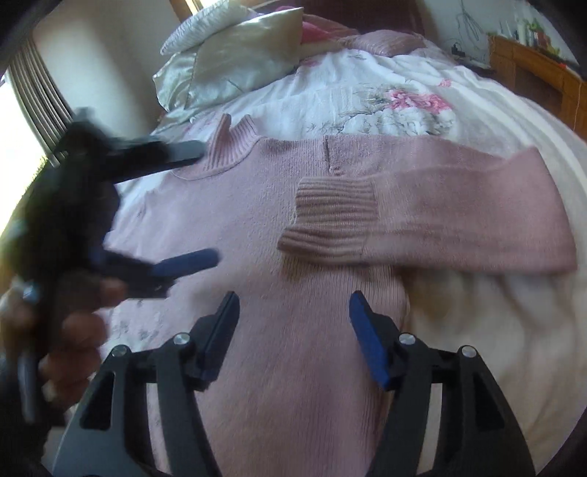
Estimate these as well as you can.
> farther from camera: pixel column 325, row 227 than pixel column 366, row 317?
Yes
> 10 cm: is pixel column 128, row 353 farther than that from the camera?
No
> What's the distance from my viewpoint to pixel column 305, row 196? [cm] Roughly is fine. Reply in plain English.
That's 21 cm.
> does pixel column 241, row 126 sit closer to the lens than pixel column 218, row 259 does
No
